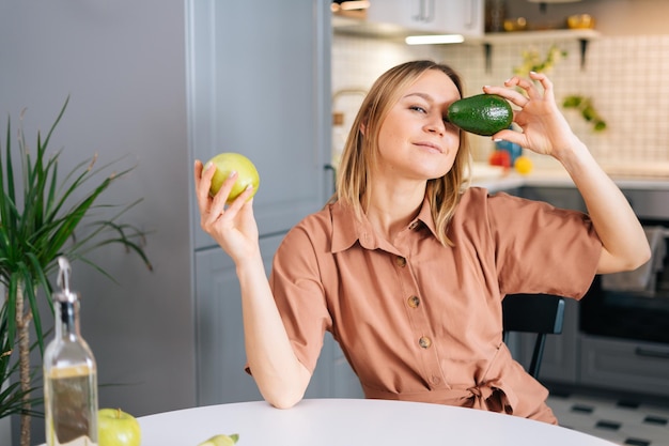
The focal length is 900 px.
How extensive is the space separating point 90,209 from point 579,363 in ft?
7.94

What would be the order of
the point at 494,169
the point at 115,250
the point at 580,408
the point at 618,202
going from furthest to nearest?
the point at 494,169
the point at 580,408
the point at 115,250
the point at 618,202

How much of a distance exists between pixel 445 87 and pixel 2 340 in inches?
45.2

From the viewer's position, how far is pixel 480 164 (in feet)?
16.3

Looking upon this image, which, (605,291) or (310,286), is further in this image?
(605,291)

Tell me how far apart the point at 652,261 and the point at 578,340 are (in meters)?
0.48

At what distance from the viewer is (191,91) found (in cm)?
236

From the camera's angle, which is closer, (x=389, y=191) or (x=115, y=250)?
(x=389, y=191)

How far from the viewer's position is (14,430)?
2639 mm

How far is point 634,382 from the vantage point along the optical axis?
12.7 feet

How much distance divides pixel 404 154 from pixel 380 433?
0.62 m

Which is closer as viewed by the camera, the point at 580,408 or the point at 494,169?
the point at 580,408

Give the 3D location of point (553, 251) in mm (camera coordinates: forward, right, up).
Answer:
(1783, 434, -57)

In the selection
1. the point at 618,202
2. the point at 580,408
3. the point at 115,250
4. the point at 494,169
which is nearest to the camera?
the point at 618,202

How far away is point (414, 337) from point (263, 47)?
1.21 m

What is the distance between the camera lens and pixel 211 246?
246 cm

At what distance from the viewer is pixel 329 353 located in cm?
303

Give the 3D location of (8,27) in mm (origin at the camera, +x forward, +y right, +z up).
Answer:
(2553, -928, 556)

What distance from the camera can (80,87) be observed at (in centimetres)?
247

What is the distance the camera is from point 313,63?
2.87m

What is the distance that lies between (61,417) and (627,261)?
1.18m

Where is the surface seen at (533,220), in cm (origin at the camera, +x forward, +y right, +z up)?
(180, 40, 0)

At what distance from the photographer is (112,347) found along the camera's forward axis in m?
2.53
